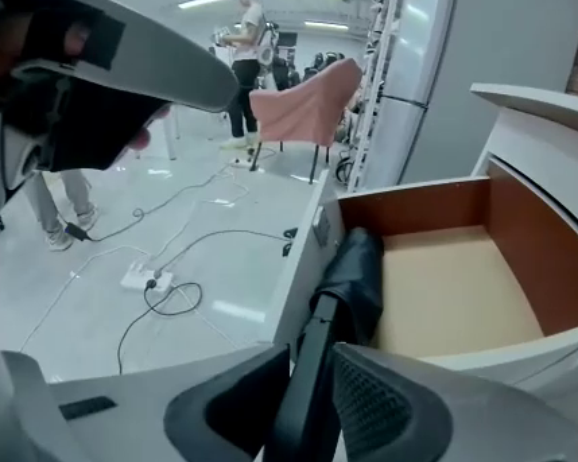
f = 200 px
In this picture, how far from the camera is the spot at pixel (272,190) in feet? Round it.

5 feet

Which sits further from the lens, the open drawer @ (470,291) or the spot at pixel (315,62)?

the spot at pixel (315,62)

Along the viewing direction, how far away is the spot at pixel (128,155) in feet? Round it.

6 feet

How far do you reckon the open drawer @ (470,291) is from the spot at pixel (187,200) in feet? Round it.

5 feet

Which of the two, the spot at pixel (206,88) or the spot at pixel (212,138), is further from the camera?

the spot at pixel (212,138)

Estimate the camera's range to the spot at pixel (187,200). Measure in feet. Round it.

4 feet

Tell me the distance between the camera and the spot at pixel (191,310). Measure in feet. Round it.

2 feet

